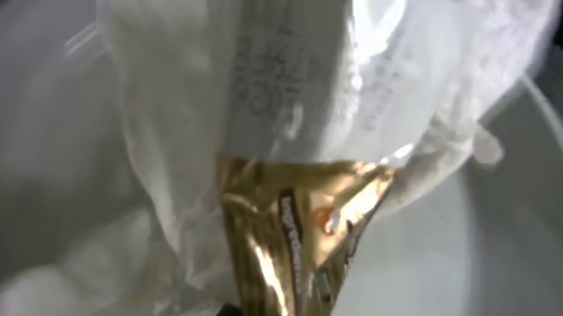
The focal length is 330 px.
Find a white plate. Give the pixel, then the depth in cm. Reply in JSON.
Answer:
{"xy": [522, 242], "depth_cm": 8.9}

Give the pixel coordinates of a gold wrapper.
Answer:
(292, 236)

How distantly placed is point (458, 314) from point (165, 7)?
0.400 ft

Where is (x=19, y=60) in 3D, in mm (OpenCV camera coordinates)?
(-90, -33, 110)

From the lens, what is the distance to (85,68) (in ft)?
0.35

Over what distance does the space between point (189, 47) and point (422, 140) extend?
0.236 feet

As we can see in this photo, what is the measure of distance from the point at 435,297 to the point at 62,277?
4.87 inches

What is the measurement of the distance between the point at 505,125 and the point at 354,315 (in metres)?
0.07

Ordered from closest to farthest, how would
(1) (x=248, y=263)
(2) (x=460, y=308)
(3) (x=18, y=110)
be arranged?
1. (1) (x=248, y=263)
2. (2) (x=460, y=308)
3. (3) (x=18, y=110)

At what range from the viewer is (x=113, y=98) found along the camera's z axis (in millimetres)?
107

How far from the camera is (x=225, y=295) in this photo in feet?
0.30

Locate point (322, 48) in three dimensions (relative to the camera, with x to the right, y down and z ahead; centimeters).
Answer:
(1.1, -2.8, 8.4)

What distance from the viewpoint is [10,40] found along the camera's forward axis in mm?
105

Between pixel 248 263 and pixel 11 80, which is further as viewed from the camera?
pixel 11 80

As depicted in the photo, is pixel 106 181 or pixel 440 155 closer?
pixel 440 155

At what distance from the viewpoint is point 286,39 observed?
0.09 m

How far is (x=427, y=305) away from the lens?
96 millimetres

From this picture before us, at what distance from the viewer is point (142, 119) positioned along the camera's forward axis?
10.2cm

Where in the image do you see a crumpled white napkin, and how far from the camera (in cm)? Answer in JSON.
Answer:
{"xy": [166, 89], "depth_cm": 10.0}

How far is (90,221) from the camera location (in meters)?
0.11
